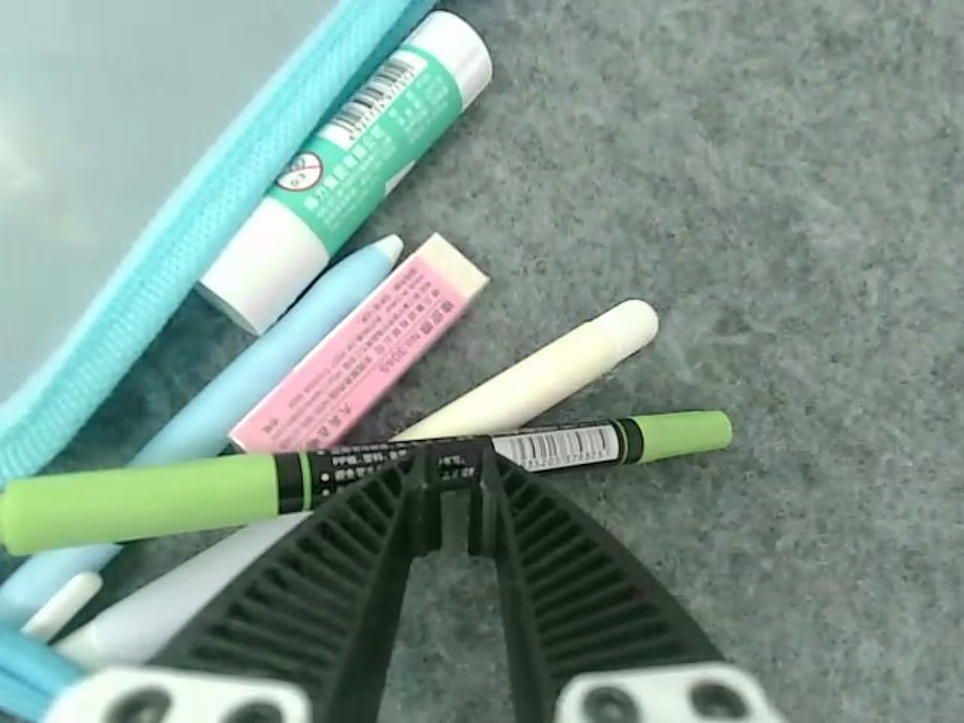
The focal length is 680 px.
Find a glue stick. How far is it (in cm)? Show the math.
Position in the image: (350, 152)
Opposite edges: (222, 311), (472, 29)
Apparent span = √((472 - 222)² + (311 - 29)²) = 377 px
Physical span ≈ 8.6 cm
Distance from the camera = focal length · physical span / apparent span = 680 · 8.6 / 377 = 15.5 cm
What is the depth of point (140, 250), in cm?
12.8
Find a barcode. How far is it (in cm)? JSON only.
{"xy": [371, 109], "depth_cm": 14.9}
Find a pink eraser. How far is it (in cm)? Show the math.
Position in the image: (362, 362)
Opposite edges: (333, 331), (389, 388)
Apparent span = √((389 - 333)² + (388 - 331)²) = 80 px
Physical span ≈ 1.6 cm
Distance from the camera = focal length · physical span / apparent span = 680 · 1.6 / 80 = 13.6 cm
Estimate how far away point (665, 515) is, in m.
0.158
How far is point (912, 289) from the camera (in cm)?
18.4
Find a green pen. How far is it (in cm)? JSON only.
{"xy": [152, 499], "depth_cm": 11.3}
